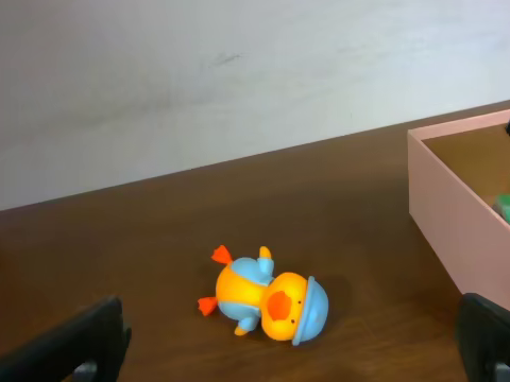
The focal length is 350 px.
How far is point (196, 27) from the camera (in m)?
0.52
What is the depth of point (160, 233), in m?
0.46
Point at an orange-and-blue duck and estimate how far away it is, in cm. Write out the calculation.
Pixel: (283, 301)
Opposite edges: (217, 280), (327, 313)
Size in the image = sqrt((327 - 217)^2 + (313 - 280)^2) = 115 px
Physical size: about 9.7 cm
Depth = focal length * physical size / size in the image = 350 * 9.7 / 115 = 29.5 cm
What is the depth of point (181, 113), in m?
0.58
